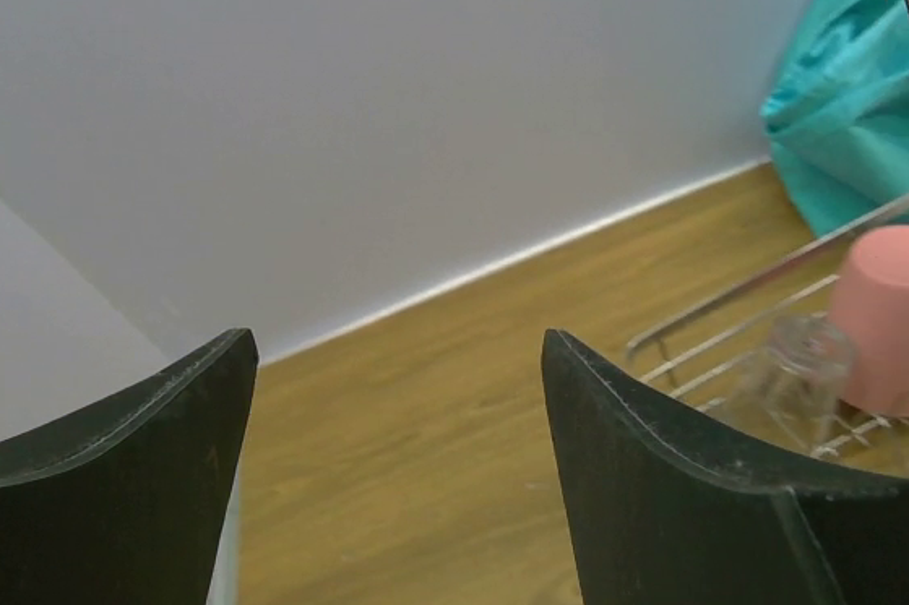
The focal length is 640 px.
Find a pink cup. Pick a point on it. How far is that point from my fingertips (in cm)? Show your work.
Where the fingertips would meet: at (397, 345), depth ≈ 14.9 cm
Pink cup: at (887, 289), depth ≈ 34.9 cm
Ahead = object depth − fingertip depth = 34.9 − 14.9 = 20.0 cm
Right of the fingertips ≈ 26.3 cm
Down from the fingertips ≈ -0.5 cm
Distance = √(ahead² + right² + down²) = √(20.0² + 26.3² + (-0.5)²) = 33.0 cm
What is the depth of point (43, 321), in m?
0.488
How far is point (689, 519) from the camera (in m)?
0.069
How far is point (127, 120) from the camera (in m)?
0.485
